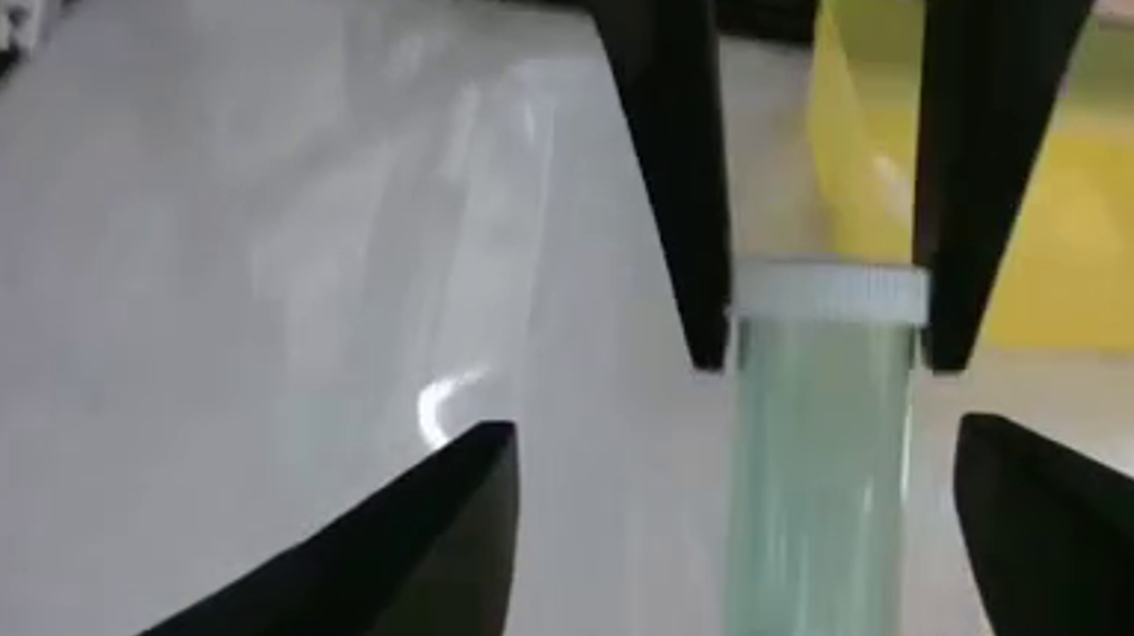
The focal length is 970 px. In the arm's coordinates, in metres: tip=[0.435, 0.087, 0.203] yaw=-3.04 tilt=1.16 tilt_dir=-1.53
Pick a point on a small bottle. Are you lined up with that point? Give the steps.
Small bottle: pixel (827, 315)
Going straight down, the gripper lands at: (716, 593)
Gap right in the picture: about 0.009 m
Gap up in the picture: about 0.023 m
Picture right, in the arm's axes = (cos(yaw), sin(yaw)) = (cos(-3.04), sin(-3.04)) = (-0.995, -0.101)
Picture up, in the arm's axes = (-sin(yaw), cos(yaw)) = (0.101, -0.995)
Move = gap right * picture right + gap up * picture up = 0.009 * (-0.995, -0.101) + 0.023 * (0.101, -0.995) = (-0.007, -0.024) m
Target = tip + move = (0.435, 0.087) + (-0.007, -0.024) = (0.428, 0.063) m
Length of the move = sqrt((-0.007)^2 + (-0.024)^2) = 0.025 m
Lined up (within 0.02 m)? 0.025 >= 0.02, so no
